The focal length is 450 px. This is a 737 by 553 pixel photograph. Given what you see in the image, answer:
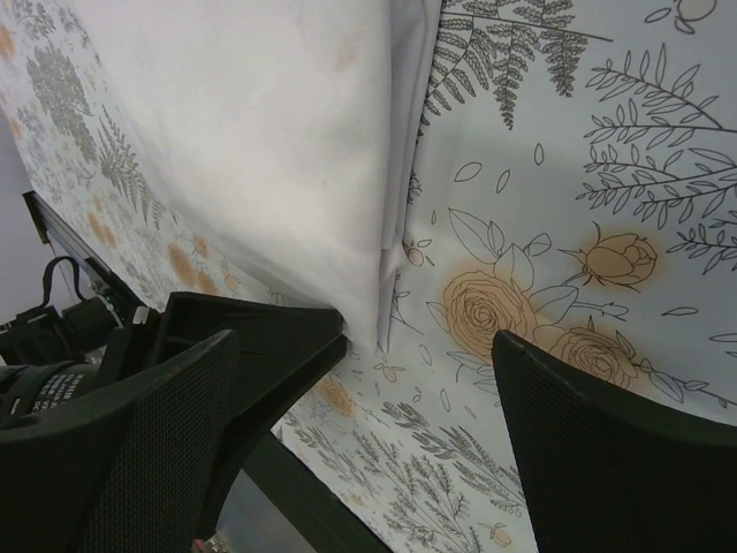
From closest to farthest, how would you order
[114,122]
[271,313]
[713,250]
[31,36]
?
[713,250] < [271,313] < [114,122] < [31,36]

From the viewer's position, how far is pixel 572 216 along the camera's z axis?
138mm

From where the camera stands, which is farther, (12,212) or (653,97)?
(12,212)

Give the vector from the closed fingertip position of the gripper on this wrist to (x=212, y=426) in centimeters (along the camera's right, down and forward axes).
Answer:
(-4.1, 2.1, -2.6)

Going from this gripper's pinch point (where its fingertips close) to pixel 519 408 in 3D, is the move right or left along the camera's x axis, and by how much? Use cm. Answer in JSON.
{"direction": "right", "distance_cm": 4.3}

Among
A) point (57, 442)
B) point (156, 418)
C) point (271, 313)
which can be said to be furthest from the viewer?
point (271, 313)

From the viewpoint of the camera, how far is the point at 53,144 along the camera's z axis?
1.640 ft

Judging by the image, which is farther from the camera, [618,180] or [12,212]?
[12,212]

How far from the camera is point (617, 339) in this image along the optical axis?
0.471ft

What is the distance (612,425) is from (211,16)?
0.203 metres

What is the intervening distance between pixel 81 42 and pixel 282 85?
0.271 metres

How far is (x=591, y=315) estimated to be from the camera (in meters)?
0.147

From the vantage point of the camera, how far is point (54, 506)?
0.064 m

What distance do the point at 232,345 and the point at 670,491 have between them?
11.7cm

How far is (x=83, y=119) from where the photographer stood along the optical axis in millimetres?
399

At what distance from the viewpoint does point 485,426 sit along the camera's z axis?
0.204 metres

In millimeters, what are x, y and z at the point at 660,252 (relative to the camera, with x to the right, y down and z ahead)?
(81, -8, 125)

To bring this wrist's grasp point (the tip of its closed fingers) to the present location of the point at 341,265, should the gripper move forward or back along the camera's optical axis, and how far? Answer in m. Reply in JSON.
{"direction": "forward", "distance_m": 0.046}

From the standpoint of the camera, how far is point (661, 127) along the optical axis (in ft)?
0.370

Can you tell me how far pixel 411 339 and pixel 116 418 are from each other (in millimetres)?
150

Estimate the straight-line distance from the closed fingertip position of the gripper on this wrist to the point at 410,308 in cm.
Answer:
6.0

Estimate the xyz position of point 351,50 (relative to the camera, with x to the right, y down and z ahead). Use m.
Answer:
(-0.005, -0.070, 0.136)

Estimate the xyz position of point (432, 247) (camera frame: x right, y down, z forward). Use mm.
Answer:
(25, -14, 182)

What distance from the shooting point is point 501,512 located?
22.1 centimetres

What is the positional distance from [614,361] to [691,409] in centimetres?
2.5

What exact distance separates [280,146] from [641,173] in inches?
5.03

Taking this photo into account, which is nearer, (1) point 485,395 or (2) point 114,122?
(1) point 485,395
